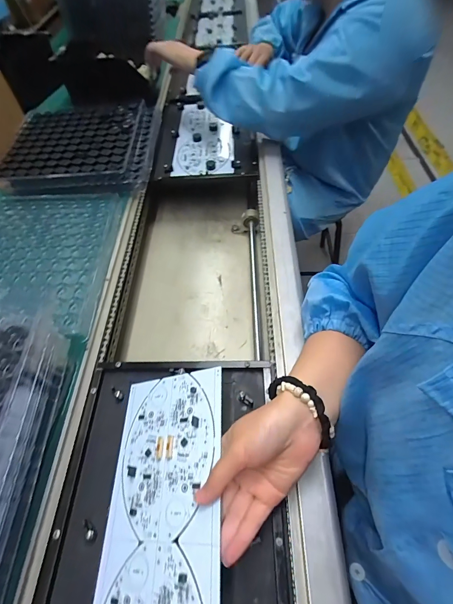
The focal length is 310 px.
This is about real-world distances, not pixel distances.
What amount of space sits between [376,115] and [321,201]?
0.248m

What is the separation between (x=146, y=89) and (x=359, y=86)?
493 mm

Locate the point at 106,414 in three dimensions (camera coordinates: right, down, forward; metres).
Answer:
(-0.150, 0.140, 0.390)

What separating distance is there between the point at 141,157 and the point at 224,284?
0.311 metres

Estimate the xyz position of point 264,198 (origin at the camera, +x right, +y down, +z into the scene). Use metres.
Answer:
(0.069, -0.189, 0.574)

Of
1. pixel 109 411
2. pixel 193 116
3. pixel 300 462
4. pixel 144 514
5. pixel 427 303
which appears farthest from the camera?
pixel 193 116

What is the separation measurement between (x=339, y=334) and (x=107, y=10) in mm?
1358

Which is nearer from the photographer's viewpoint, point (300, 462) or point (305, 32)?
point (300, 462)

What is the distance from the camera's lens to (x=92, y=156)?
60.5 centimetres

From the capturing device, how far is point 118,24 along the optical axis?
107.7 cm

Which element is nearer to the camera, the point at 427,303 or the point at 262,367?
the point at 427,303

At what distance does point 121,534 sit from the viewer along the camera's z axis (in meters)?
0.314

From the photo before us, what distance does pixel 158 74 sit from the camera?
2.678ft

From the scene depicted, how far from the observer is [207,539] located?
27.4cm

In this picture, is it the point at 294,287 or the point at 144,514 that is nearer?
the point at 144,514

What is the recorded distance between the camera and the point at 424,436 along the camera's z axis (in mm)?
216

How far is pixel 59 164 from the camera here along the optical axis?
0.592 meters

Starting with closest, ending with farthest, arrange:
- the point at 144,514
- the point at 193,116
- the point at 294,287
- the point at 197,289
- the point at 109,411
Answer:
the point at 144,514 < the point at 109,411 < the point at 294,287 < the point at 197,289 < the point at 193,116

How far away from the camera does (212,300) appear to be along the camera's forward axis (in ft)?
1.972

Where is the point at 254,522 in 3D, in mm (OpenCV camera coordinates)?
(24, 191, 278)

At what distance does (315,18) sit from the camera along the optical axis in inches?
29.29

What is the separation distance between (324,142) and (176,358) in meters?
0.603

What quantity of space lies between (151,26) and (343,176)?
0.791 m
